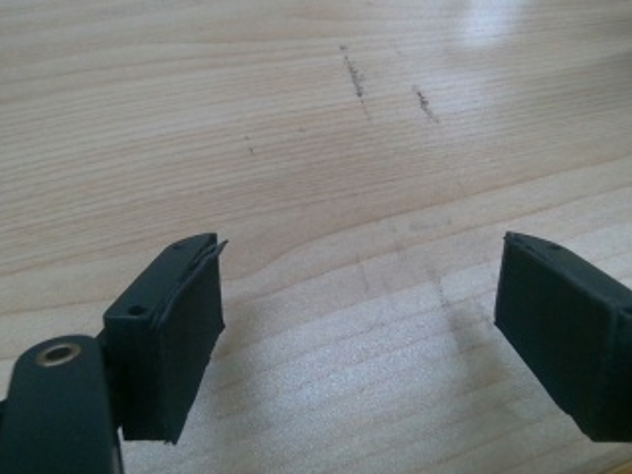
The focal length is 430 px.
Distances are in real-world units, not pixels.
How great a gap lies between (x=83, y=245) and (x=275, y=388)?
7.2cm

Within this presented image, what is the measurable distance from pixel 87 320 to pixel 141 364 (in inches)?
2.41

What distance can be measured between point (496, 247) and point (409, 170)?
0.036 m

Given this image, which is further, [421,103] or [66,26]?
[66,26]

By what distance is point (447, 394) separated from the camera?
0.340 ft

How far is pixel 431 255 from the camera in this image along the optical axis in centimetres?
12.3

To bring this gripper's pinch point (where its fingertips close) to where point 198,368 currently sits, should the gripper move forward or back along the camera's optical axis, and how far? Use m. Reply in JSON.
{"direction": "back", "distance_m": 0.034}

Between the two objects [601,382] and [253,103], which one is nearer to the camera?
[601,382]

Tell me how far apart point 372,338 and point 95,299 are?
0.252 ft

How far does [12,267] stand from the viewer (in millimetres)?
124

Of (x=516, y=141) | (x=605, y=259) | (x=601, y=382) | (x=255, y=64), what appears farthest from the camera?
(x=255, y=64)

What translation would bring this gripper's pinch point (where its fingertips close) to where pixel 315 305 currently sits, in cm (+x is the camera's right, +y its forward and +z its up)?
(-1.0, 0.2, -1.1)

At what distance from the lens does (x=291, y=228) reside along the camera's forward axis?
0.128m

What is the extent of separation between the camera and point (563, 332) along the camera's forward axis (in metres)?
0.074

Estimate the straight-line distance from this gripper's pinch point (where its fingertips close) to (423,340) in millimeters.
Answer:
27

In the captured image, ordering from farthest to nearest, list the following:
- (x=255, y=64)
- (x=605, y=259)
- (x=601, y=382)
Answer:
1. (x=255, y=64)
2. (x=605, y=259)
3. (x=601, y=382)

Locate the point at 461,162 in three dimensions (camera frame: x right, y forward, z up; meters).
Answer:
(0.047, 0.139, 0.024)

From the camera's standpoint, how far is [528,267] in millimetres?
83

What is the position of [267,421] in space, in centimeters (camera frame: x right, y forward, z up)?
(-1.1, 10.1, -4.4)

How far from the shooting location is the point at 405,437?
0.099 meters

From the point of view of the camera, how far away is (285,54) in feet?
0.554

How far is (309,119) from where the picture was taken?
151 millimetres

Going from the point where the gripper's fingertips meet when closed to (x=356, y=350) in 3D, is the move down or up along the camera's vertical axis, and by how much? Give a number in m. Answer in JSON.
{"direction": "down", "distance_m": 0.022}

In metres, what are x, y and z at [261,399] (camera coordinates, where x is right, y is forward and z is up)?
(-0.013, 0.104, -0.040)

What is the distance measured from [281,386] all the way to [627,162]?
0.129 m

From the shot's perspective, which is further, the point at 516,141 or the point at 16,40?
the point at 16,40
